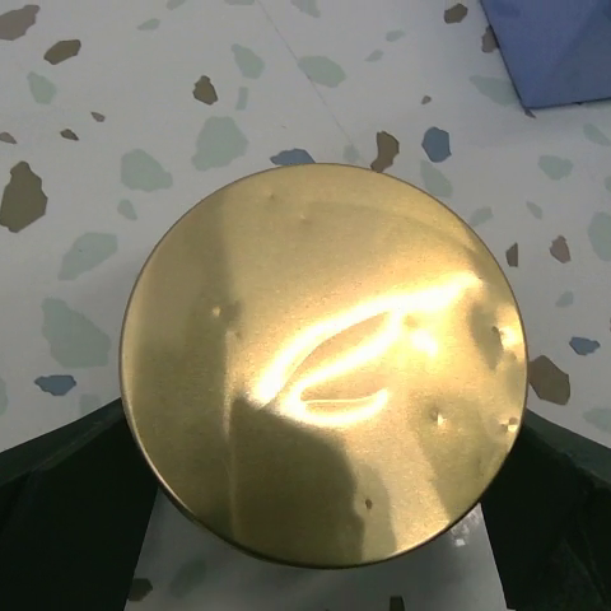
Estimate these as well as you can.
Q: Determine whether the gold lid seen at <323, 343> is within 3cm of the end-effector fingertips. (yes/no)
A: No
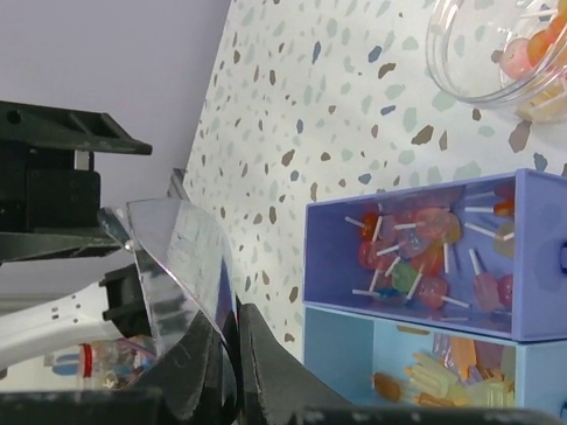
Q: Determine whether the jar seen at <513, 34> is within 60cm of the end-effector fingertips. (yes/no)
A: Yes
